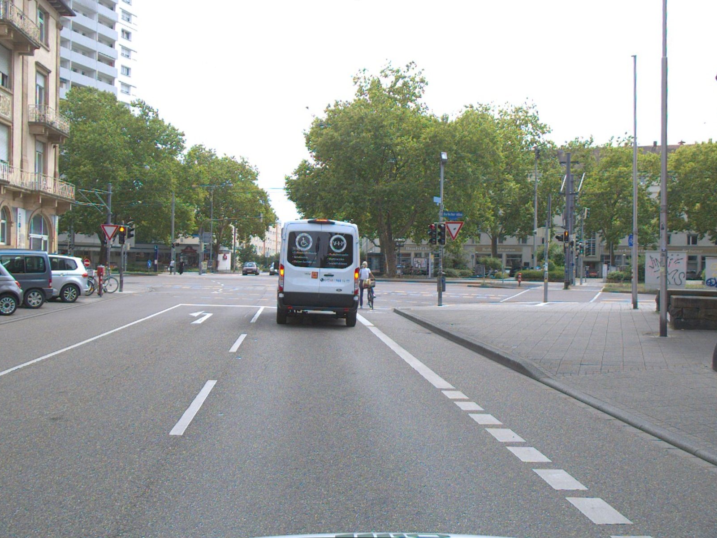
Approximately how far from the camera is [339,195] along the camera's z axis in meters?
70.3

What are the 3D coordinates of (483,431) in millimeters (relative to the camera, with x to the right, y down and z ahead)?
(1177, 1453, 6818)

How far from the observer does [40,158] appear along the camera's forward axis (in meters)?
41.0

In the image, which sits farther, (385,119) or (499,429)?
(385,119)

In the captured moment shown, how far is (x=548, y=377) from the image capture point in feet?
33.3

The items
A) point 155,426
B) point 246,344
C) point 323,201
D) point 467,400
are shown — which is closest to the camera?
point 155,426

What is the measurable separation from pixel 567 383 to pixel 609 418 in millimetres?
2129

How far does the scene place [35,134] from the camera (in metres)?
38.4

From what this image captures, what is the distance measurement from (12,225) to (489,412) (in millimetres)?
34119

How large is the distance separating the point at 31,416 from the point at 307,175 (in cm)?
6895

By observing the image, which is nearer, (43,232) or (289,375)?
(289,375)

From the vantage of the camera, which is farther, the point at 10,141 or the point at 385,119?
the point at 385,119

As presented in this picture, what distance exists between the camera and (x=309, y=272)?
17.4 metres

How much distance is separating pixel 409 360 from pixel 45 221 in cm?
3532

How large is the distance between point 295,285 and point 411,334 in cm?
295

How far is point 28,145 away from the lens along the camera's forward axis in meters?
38.1

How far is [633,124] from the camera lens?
2345cm

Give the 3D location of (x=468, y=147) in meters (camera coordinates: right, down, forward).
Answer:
(10.76, -11.33, 70.68)

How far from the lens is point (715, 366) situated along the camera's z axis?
10348mm

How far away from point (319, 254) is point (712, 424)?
1137 cm

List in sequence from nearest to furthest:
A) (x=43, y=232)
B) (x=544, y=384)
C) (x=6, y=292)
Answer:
1. (x=544, y=384)
2. (x=6, y=292)
3. (x=43, y=232)

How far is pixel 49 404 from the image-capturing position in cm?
780

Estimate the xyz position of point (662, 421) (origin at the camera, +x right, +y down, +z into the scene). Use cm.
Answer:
(305, 146, 728)
